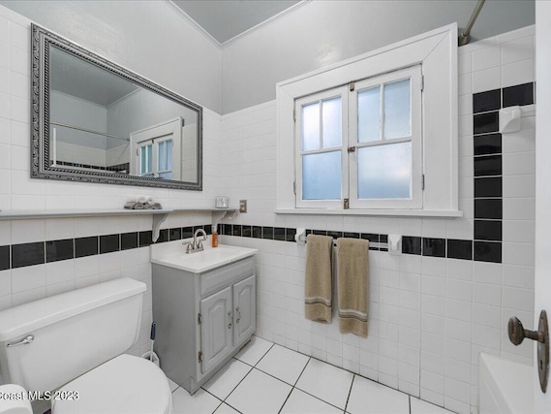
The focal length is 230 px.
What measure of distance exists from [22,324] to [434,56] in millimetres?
2354

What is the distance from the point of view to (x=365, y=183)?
5.14ft

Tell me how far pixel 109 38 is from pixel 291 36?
49.9 inches

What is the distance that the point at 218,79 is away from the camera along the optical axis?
7.10 ft

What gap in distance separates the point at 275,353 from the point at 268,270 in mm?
633

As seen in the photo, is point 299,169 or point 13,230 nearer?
point 13,230

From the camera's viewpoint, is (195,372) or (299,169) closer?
(195,372)

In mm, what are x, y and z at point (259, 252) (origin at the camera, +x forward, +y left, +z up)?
(1956, 149, -391)

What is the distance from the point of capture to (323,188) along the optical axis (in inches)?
67.2

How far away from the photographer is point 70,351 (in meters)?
0.98

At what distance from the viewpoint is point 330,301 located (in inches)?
62.9

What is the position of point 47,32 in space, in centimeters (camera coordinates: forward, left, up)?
(110, 115, 88)

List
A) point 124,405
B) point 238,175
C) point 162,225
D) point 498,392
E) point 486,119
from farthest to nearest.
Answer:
1. point 238,175
2. point 162,225
3. point 486,119
4. point 498,392
5. point 124,405

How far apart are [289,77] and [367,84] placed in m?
0.62

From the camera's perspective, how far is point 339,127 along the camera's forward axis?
165cm

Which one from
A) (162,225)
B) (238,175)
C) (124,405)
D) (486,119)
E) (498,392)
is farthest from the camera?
(238,175)

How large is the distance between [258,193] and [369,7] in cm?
148

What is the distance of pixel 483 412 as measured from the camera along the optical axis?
117cm

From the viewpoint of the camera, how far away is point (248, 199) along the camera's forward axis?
2015mm

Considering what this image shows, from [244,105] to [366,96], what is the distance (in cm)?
102

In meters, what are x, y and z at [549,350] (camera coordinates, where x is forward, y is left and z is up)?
(0.48, -0.54, -0.29)

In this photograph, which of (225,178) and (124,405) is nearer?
(124,405)

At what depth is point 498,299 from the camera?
1232 millimetres
